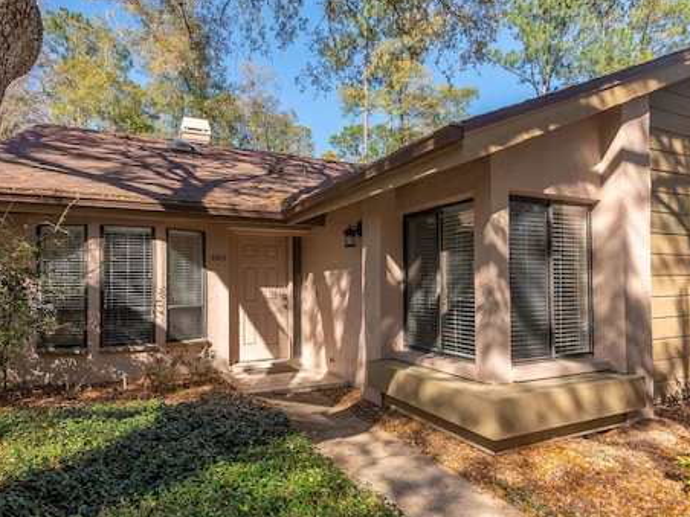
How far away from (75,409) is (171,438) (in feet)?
5.63

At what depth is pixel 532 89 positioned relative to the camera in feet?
68.6

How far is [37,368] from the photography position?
5663mm

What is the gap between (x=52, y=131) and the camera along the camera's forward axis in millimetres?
8582

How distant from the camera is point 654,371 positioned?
4.83m

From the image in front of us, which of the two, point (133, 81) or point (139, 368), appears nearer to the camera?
point (139, 368)

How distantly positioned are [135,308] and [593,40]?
21696mm

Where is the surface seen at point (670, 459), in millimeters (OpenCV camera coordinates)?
(2837, 1761, 3827)

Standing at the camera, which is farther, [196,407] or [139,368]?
[139,368]

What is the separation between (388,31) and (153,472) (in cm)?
842

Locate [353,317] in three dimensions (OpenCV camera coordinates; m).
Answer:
(0.11, 0.87, 6.34)

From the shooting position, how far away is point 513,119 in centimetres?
381

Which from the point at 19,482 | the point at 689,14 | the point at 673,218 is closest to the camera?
the point at 19,482

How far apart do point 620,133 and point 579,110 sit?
86 cm

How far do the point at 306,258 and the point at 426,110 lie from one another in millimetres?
15683

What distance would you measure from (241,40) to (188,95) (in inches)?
486

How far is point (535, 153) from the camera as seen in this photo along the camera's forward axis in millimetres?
4444

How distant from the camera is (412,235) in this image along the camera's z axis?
5466 mm

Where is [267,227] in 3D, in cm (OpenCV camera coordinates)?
(-130, -51, 728)

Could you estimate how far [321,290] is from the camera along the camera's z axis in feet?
23.8

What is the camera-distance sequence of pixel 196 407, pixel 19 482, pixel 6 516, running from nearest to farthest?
1. pixel 6 516
2. pixel 19 482
3. pixel 196 407

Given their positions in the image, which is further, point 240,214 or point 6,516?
point 240,214

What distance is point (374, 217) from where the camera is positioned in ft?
18.3
